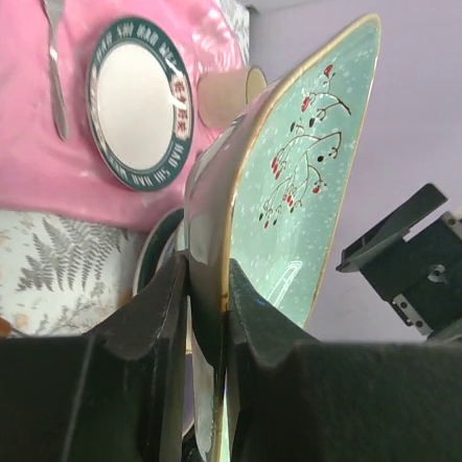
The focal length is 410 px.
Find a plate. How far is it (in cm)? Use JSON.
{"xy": [139, 86], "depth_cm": 48.8}
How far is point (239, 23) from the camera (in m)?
0.745
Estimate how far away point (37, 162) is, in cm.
37.0
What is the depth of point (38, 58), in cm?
36.7
